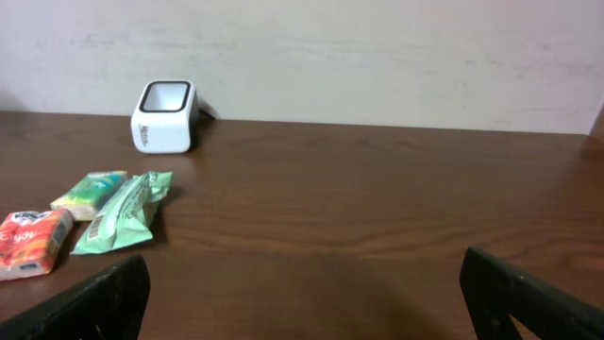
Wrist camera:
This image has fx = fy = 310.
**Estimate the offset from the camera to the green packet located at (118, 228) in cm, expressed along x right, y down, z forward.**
(-17.7, 5.8, 29.8)

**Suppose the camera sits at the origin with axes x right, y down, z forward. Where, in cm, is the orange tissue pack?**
(-25.8, 6.1, 29.6)

